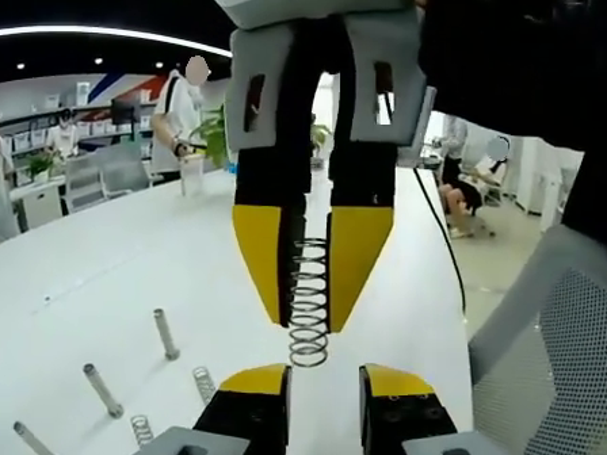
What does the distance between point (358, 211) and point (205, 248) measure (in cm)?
48.4

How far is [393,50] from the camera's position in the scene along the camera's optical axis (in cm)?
8.9

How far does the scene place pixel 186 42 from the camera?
3633mm

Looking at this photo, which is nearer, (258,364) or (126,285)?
(258,364)

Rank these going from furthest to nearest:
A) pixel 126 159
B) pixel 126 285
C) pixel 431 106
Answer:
pixel 126 159, pixel 126 285, pixel 431 106

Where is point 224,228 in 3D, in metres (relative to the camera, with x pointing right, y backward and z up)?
(-0.182, -0.642, -0.001)

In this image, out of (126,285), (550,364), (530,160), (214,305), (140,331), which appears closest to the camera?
(550,364)

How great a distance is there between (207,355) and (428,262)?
0.382m

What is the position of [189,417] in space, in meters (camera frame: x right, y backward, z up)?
(-0.100, -0.187, -0.157)

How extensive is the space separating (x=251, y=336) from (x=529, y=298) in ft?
0.976

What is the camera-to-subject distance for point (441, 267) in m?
0.441

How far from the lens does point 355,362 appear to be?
0.256m

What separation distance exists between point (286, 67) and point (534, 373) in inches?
11.37

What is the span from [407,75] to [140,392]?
0.306 m

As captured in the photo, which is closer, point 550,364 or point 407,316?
point 550,364

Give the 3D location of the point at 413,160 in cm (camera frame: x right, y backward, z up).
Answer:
(3.8, -9.2, 2.3)

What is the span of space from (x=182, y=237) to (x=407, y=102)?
0.586m

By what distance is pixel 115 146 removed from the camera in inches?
75.58

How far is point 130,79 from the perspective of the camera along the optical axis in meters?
4.415

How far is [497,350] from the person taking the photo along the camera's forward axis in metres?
0.226

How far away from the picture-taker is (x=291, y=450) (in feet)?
0.540

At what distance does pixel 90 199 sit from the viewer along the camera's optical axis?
2277mm

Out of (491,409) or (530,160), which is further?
(530,160)
